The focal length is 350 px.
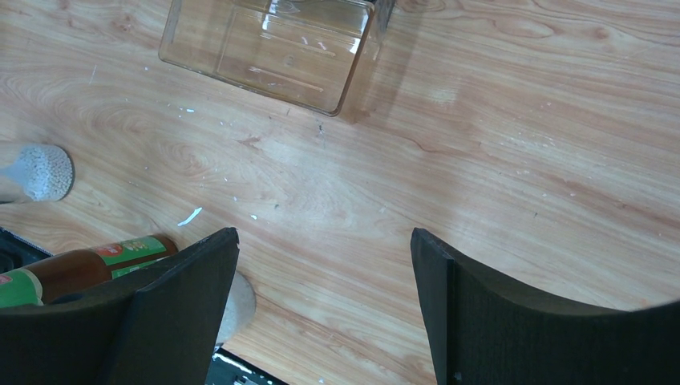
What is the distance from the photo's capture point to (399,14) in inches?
11.35

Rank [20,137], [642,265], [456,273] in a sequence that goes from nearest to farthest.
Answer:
1. [456,273]
2. [642,265]
3. [20,137]

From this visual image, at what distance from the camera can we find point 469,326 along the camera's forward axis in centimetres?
8.5

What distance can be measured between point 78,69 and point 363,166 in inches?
13.35

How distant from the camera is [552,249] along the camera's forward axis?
26.4 centimetres

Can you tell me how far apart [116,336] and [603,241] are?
1.007 ft

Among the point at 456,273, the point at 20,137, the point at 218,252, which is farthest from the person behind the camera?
the point at 20,137

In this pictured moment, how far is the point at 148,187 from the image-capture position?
14.13 inches

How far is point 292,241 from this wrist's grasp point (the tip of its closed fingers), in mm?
176

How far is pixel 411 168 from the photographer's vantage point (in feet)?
0.950

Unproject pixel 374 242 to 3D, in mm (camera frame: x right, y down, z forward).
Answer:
(33, 45, 300)

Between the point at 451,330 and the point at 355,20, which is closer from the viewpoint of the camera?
the point at 451,330

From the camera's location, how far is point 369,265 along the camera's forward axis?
30.1 centimetres

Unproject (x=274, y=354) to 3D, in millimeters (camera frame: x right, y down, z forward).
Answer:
(-59, 157, 327)

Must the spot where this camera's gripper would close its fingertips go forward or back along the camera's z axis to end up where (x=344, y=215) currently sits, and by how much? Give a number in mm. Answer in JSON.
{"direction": "forward", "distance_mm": 157}

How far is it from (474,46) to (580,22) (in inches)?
2.95

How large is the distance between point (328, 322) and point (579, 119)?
0.263 metres

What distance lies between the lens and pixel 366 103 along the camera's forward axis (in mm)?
298

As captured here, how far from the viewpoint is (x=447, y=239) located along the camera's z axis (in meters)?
0.284

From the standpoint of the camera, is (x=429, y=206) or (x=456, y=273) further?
(x=429, y=206)

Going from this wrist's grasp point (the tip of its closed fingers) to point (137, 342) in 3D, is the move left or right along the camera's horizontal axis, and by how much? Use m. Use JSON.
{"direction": "left", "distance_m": 0.038}

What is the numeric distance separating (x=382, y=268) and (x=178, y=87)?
0.875 feet

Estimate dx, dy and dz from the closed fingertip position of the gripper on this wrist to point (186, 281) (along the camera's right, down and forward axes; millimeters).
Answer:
(-38, 7, -49)

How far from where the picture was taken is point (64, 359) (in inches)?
2.24

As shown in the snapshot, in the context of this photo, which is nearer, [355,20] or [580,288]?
[580,288]

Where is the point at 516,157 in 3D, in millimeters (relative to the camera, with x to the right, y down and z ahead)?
(140, -26, 269)

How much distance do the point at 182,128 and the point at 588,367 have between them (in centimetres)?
36.4
